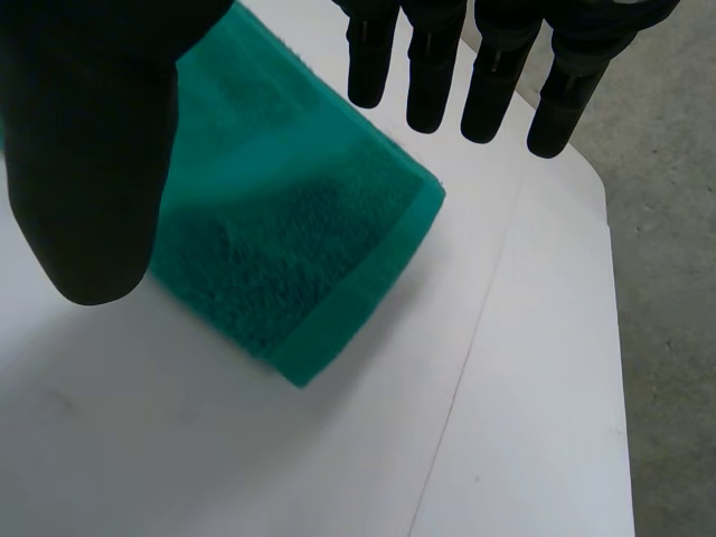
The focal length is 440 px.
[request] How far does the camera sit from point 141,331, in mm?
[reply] 148 mm
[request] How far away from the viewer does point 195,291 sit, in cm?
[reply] 16.2 cm
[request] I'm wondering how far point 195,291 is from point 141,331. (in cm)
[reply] 2.3 cm
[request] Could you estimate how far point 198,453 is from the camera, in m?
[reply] 0.137 m
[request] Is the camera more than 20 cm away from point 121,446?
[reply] no
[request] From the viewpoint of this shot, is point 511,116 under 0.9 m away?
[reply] yes
